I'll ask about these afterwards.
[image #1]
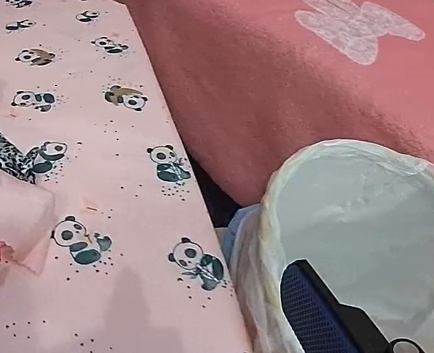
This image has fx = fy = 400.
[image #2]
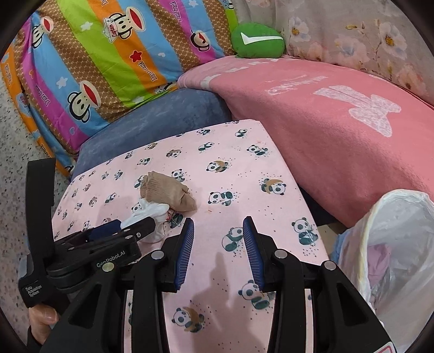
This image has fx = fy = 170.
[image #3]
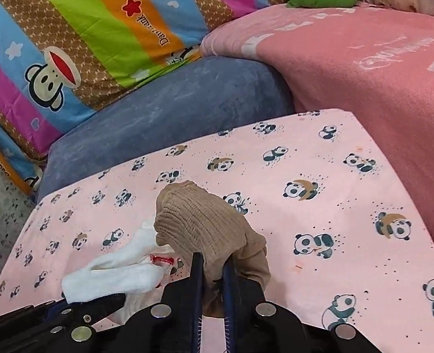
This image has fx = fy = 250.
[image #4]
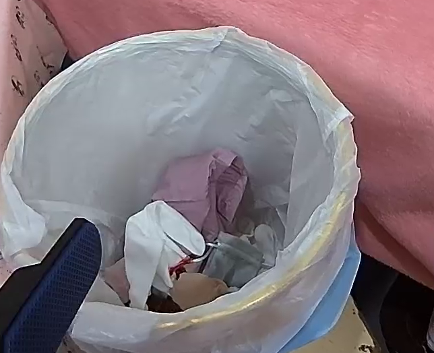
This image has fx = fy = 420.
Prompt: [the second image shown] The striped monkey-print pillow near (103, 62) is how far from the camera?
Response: 51.5 centimeters

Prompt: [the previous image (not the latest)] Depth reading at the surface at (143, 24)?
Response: 73.8 centimeters

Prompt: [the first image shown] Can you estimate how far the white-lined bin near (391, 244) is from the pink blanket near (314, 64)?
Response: 19.6 centimeters

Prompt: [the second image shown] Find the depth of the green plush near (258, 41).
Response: 74.6 centimeters

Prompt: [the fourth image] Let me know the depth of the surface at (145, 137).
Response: 41.1 centimeters

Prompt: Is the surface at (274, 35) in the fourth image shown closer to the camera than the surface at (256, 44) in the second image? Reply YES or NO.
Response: YES

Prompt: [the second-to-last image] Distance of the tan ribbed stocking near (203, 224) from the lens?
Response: 13.0 centimeters

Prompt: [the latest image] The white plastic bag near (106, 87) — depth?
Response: 35.3 centimeters

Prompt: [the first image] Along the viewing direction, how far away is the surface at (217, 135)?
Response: 50.2 centimeters

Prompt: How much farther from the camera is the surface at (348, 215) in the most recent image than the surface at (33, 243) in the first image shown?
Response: 3.4 centimeters

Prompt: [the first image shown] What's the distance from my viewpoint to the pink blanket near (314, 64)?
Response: 38.4 centimeters

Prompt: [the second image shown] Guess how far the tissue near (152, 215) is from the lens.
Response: 19.4 centimeters

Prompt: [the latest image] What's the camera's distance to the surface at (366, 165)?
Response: 30.0 centimeters

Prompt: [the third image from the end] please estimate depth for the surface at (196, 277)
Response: 16.5 centimeters

